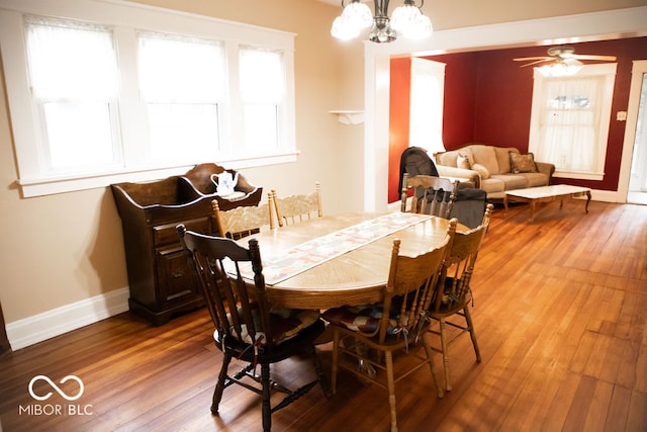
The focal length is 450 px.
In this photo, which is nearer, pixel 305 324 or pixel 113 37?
pixel 305 324

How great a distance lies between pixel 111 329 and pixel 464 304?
2399mm

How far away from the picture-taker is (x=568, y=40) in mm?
3893

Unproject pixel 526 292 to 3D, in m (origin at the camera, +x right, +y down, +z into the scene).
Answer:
(1.68, 0.64, 3.76)

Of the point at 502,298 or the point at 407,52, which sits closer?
the point at 502,298

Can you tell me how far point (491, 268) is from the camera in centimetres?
433

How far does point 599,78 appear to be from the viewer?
7301 millimetres

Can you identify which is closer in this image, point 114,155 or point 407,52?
point 114,155

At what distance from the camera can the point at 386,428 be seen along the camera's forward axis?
215 centimetres

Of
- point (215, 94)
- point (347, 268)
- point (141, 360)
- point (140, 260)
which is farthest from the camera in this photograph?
point (215, 94)

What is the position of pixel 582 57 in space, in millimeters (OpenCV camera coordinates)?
(3194, -1955, 5570)

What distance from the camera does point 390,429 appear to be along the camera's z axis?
213 cm

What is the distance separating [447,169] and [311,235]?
182 inches

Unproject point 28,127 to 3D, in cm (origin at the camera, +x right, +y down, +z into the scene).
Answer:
(-187, -56, 287)

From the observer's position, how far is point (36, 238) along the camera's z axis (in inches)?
117

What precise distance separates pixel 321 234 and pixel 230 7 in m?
2.39

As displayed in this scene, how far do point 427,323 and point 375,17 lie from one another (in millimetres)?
1570

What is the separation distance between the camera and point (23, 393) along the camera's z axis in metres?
2.46

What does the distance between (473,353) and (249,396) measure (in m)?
1.40

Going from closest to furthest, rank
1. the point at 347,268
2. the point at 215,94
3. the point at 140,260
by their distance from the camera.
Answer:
the point at 347,268, the point at 140,260, the point at 215,94

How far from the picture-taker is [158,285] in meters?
3.19

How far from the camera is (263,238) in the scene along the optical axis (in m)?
2.69

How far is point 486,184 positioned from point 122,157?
526 centimetres
